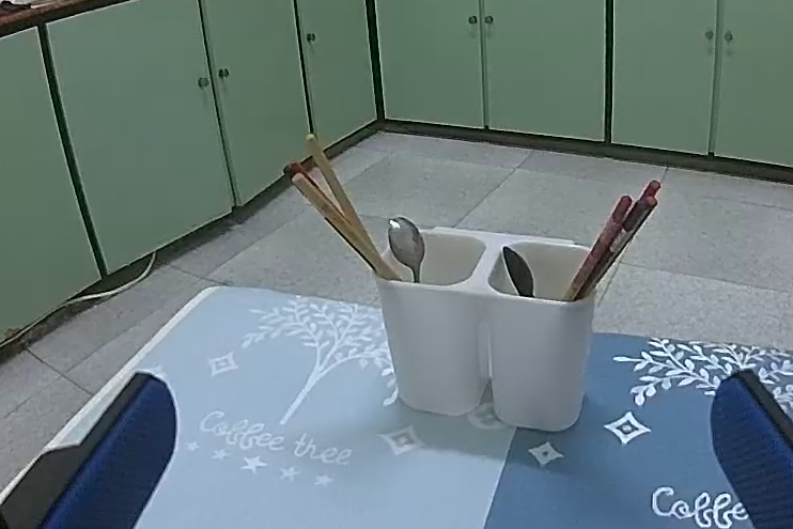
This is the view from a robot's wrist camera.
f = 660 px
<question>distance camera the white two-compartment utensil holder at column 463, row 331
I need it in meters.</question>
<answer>0.44 meters</answer>
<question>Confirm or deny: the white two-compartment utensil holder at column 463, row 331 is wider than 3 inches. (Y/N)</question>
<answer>Y</answer>
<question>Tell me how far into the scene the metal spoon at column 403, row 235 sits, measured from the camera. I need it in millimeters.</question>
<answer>481 millimeters</answer>
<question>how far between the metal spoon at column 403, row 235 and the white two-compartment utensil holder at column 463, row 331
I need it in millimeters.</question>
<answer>86 millimeters</answer>
